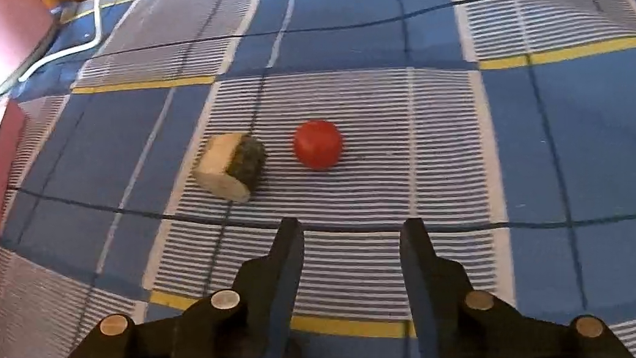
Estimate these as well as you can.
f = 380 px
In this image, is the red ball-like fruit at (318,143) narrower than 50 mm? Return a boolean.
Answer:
True
